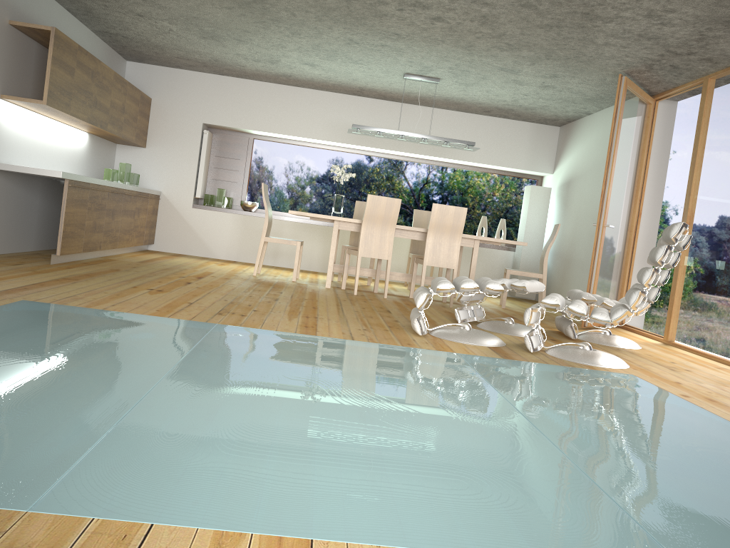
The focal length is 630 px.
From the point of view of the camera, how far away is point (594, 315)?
401 centimetres

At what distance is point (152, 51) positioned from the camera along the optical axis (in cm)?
762

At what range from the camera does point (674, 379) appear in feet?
12.9

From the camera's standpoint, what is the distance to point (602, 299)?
5.13 metres

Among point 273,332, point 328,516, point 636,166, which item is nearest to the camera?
point 328,516

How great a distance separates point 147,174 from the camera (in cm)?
847

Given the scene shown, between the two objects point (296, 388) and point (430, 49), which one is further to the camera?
point (430, 49)

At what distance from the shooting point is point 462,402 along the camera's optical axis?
8.66 ft

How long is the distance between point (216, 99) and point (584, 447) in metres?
7.36

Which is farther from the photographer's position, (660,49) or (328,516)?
(660,49)

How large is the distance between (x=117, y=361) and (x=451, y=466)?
4.72 feet

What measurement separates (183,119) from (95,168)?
1.36 metres

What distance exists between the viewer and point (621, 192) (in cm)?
627

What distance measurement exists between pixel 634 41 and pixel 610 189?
142 centimetres

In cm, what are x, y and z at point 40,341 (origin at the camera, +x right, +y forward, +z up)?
(-139, 271, -37)

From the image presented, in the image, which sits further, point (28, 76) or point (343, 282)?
point (343, 282)

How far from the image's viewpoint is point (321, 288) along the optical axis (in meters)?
6.52

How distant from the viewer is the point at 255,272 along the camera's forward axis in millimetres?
6917

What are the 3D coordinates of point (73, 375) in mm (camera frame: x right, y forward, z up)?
(-1048, 2274, -434)

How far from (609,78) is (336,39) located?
270cm

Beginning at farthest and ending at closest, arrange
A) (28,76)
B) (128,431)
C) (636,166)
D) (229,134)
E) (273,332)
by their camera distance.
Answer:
(229,134)
(636,166)
(28,76)
(273,332)
(128,431)

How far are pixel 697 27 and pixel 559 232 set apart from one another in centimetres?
395

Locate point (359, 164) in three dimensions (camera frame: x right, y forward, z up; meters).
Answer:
(-0.08, 9.09, 1.30)
